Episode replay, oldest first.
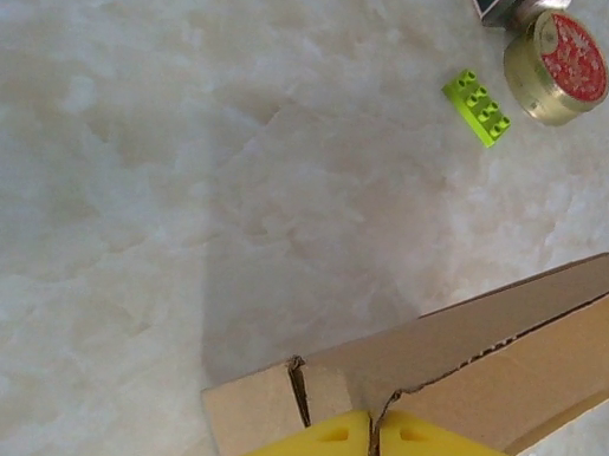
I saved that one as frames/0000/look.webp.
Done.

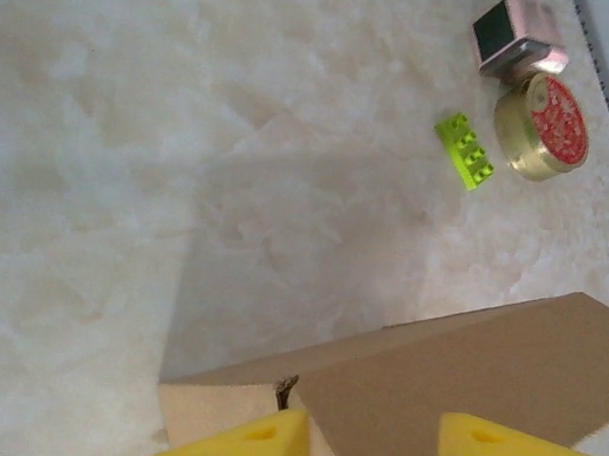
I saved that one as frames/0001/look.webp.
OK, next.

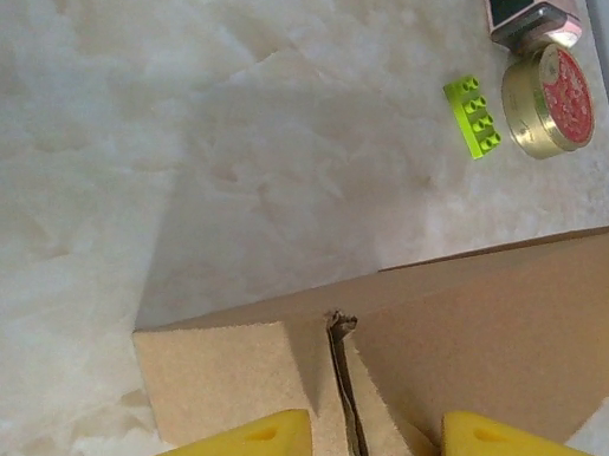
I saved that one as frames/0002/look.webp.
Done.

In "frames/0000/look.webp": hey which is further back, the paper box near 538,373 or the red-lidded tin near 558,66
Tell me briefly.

The red-lidded tin sits farther back.

